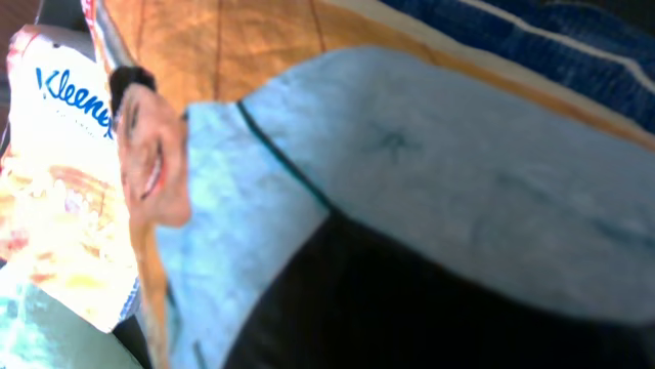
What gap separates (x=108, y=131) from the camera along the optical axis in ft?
0.278

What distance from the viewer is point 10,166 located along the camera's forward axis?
0.095m

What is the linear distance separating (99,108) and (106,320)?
6.2cm

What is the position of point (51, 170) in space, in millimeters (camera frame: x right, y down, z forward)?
(-78, -4, 93)

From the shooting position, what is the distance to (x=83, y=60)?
3.23 inches

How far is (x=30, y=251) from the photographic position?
3.90 inches

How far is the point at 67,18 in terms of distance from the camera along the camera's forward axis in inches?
3.67

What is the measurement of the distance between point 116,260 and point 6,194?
0.038 m

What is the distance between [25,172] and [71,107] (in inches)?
1.10

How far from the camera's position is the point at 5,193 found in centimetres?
9.7

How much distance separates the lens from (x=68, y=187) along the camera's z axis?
9.3cm

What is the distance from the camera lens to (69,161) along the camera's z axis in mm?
90

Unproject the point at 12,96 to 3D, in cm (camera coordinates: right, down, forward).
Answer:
(-8.5, -2.4, 8.8)

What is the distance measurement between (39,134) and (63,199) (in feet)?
0.061

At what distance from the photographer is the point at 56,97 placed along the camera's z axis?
0.085 metres

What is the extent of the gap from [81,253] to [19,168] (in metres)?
0.030

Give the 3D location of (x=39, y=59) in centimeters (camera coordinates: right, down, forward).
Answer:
(-7.4, -3.2, 8.4)
